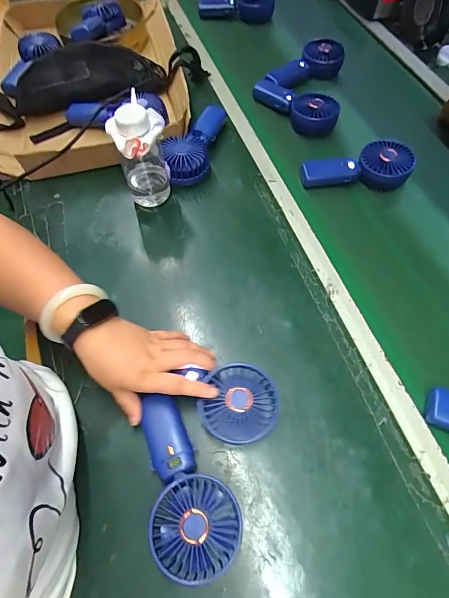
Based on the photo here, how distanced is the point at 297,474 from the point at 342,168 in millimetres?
472

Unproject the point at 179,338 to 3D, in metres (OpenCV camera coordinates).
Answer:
(-0.054, 0.047, 0.423)

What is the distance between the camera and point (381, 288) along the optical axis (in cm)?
58.0

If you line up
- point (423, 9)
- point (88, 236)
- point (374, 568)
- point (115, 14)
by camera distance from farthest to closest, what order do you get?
point (423, 9) → point (115, 14) → point (88, 236) → point (374, 568)

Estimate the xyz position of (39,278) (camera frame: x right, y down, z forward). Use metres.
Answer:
(-0.195, -0.021, 0.370)

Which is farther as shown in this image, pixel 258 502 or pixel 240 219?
pixel 240 219

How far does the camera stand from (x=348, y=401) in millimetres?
424

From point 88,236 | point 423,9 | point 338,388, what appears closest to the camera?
point 338,388

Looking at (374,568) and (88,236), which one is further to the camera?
(88,236)

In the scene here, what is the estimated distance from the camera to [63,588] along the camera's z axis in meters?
0.327

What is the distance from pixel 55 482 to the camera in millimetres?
296

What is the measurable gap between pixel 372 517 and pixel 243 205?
1.457 ft

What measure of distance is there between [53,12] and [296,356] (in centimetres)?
82.2

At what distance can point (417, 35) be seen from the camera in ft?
2.508

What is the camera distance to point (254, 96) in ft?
2.288

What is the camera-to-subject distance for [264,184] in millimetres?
579

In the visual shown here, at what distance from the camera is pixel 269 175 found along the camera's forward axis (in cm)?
59.9

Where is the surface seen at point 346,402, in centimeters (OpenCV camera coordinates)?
(14.7, 12.5, 42.4)

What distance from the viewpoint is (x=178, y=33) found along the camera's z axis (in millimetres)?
783

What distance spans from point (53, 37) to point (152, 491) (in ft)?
2.659

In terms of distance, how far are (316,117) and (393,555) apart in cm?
63.9

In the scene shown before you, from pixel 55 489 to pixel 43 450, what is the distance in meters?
0.033

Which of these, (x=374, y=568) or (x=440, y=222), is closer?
(x=374, y=568)
